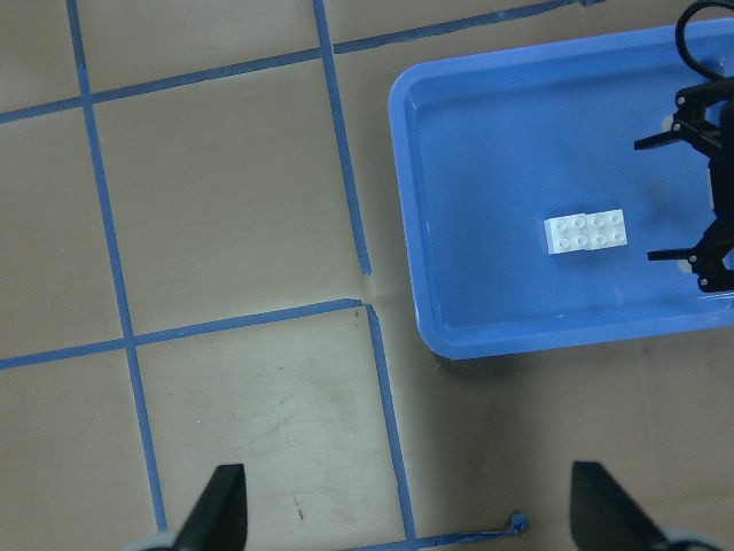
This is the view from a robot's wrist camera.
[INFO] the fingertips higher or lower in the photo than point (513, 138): lower
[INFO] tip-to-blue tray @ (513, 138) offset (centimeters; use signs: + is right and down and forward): [+12.2, -15.2, +35.6]
